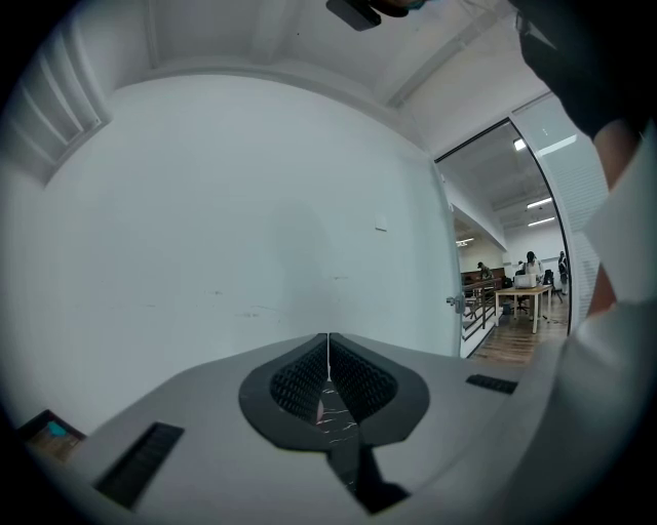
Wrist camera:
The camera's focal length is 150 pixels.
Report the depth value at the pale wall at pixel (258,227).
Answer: approx. 581 millimeters
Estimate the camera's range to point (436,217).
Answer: approx. 1210 millimeters
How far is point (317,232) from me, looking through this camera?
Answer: approx. 689 millimeters
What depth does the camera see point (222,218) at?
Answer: approx. 524 millimeters
